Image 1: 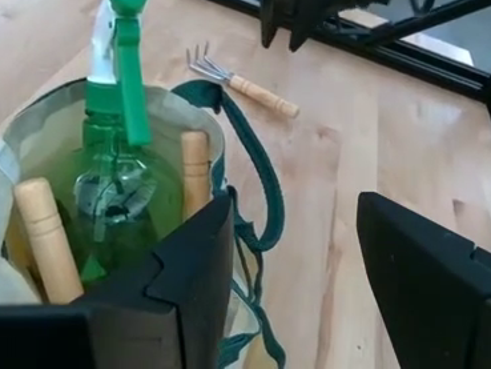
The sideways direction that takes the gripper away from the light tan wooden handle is right.
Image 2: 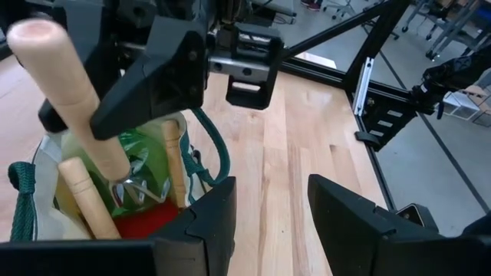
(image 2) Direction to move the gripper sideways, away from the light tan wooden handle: right.
